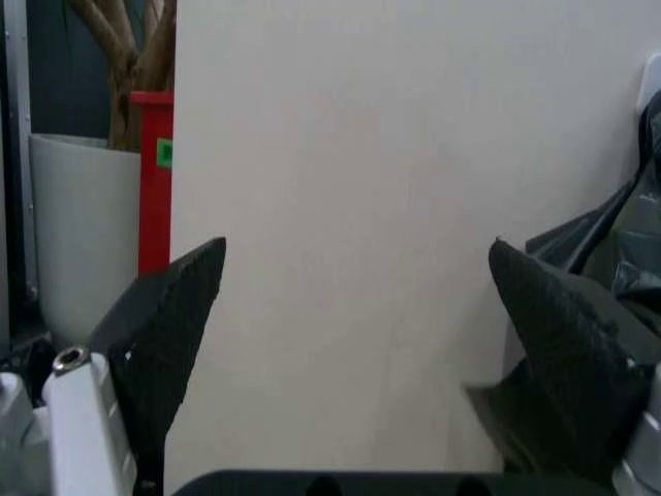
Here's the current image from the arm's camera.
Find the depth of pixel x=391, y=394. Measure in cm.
47.1 cm
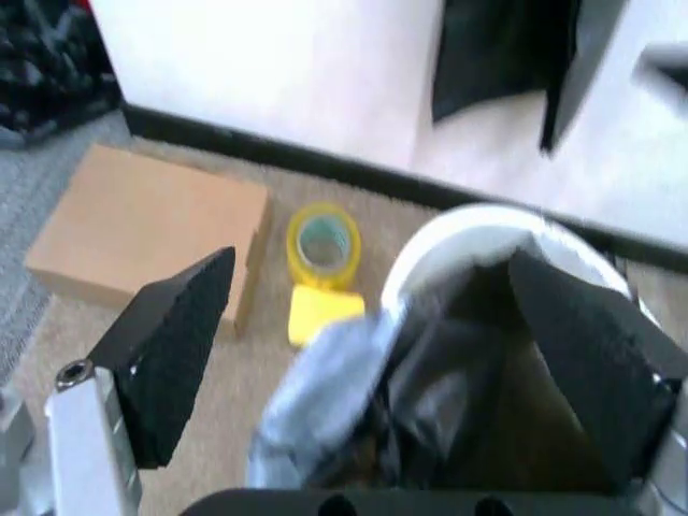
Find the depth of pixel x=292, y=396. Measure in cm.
22.5 cm
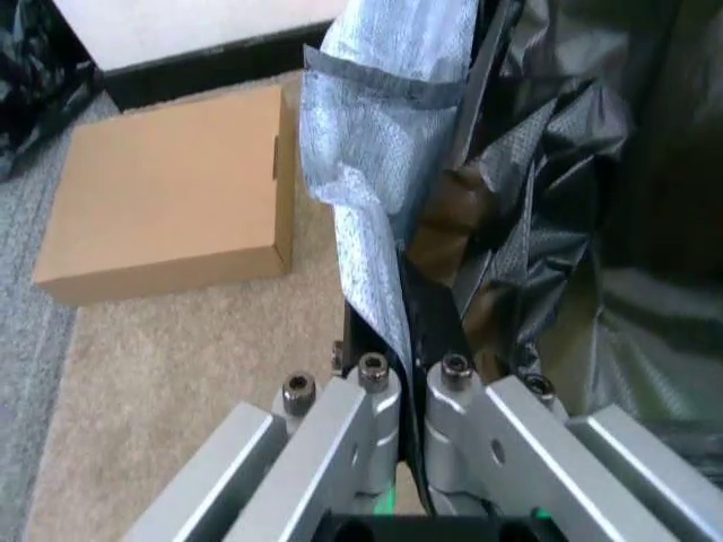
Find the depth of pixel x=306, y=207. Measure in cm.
47.3 cm
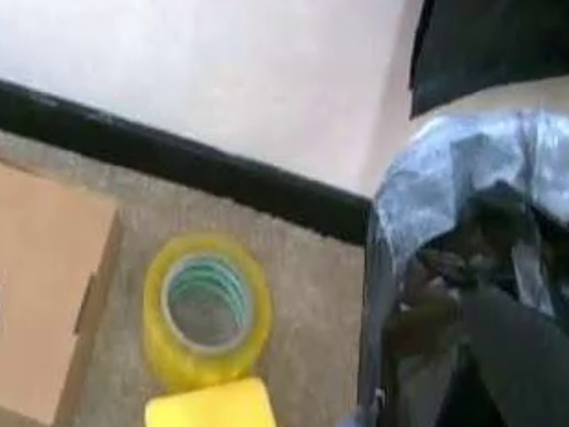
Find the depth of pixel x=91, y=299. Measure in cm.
51.4 cm
